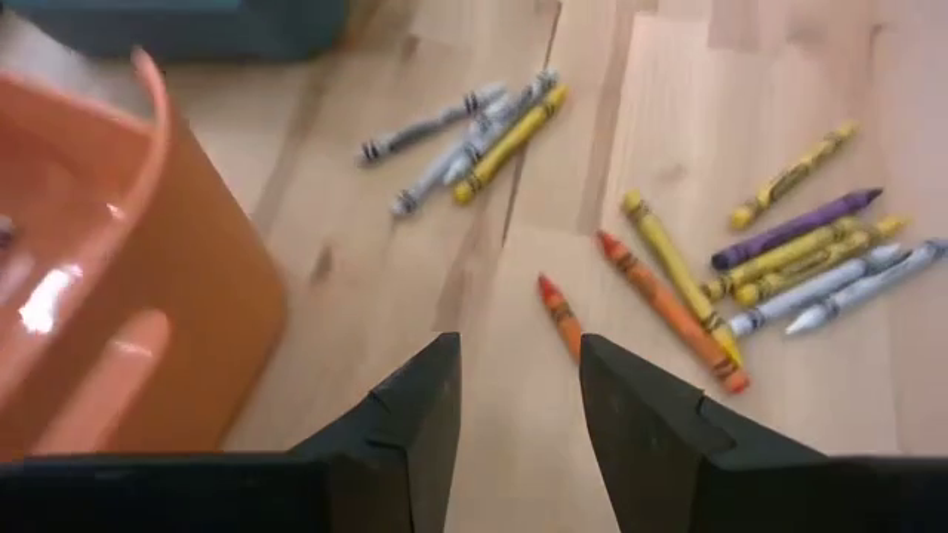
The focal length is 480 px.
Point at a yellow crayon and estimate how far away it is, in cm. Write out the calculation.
Position in the image: (646, 222)
Edges: (627, 195), (741, 363)
Apparent size = √((741 − 627)² + (363 − 195)²) = 203 px
Real size ≈ 9.1 cm
Depth = focal length × real size ÷ apparent size = 480 × 9.1 ÷ 203 = 21.5 cm
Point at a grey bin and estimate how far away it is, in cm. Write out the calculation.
Position in the image: (185, 30)
Edges: (43, 30), (342, 30)
Apparent size = 342 − 43 = 299 px
Real size ≈ 16.1 cm
Depth = focal length × real size ÷ apparent size = 480 × 16.1 ÷ 299 = 25.8 cm
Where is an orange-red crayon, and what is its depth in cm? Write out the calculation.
Position in the image: (656, 293)
Edges: (599, 231), (743, 388)
Apparent size = √((743 − 599)² + (388 − 231)²) = 213 px
Real size ≈ 9.1 cm
Depth = focal length × real size ÷ apparent size = 480 × 9.1 ÷ 213 = 20.5 cm
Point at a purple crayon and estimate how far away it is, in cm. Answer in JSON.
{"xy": [853, 202], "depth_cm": 22.6}
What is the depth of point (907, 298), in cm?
21.2
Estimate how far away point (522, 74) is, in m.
0.27
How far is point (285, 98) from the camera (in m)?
0.27
